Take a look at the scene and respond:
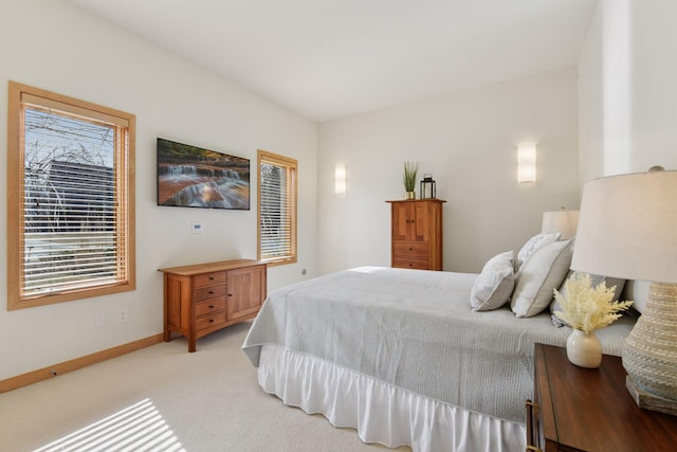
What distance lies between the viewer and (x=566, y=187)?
3502 mm

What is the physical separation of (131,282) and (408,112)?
155 inches

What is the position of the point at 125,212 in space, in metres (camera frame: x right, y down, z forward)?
(-1.95, -0.13, 2.86)

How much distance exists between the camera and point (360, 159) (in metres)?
4.89

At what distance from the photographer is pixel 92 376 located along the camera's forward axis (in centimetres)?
240

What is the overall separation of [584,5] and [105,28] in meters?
4.00

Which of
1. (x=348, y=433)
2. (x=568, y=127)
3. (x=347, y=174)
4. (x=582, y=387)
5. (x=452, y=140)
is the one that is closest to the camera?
(x=582, y=387)

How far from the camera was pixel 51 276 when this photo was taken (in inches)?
95.2

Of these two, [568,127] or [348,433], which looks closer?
[348,433]

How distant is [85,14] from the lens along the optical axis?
256 centimetres

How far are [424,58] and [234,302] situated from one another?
3268 millimetres

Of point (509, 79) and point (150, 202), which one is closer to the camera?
point (150, 202)

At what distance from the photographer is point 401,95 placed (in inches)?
166

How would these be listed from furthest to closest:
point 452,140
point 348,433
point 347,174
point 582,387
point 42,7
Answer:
point 347,174 → point 452,140 → point 42,7 → point 348,433 → point 582,387

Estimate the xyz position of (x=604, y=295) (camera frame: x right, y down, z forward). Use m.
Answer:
(0.95, 0.25, 1.11)

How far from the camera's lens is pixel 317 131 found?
536 centimetres

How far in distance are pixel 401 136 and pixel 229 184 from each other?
2.50 meters

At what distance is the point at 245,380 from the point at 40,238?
6.20 feet

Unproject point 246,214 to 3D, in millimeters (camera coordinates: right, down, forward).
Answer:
(-1201, -153, 4086)

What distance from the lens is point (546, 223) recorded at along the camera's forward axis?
2885 mm

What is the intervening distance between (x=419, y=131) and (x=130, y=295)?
394cm

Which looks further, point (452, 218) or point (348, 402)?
point (452, 218)

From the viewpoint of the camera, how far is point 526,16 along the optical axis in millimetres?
2623
